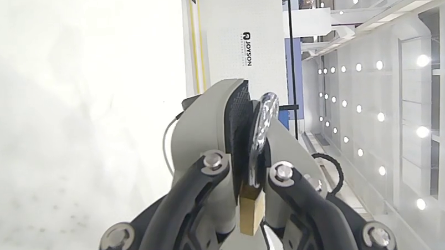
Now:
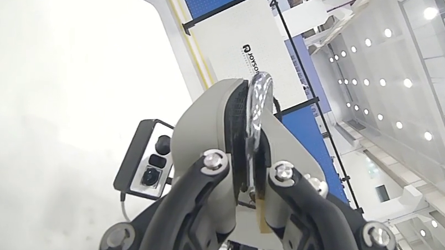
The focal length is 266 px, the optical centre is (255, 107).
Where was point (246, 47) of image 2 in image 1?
[247, 34]
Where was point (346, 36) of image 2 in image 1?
[341, 54]
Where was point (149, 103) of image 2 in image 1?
[146, 74]
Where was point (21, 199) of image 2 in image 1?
[0, 154]
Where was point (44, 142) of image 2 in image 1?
[37, 97]
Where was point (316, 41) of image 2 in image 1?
[312, 50]
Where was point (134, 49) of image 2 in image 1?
[147, 15]
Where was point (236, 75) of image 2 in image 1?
[227, 58]
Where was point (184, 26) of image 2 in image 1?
out of view
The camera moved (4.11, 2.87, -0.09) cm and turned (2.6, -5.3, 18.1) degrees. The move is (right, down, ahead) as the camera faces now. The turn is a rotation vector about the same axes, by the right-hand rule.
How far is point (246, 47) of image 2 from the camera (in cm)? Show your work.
In image 1: (247, 34)
Lens distortion: small
Corrected for the turn = (247, 34) rotated by (-2.6, 5.3, -18.1) degrees = (251, 49)
Disparity in x = 251 − 246 = 5 px, too small to triangulate
Depth ≈ 334.3 cm
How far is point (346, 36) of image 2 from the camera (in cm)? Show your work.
In image 1: (341, 54)
Lens distortion: small
Corrected for the turn = (341, 54) rotated by (-2.6, 5.3, -18.1) degrees = (348, 36)
Disparity in x = 348 − 346 = 2 px, too small to triangulate
Depth ≈ 773.0 cm
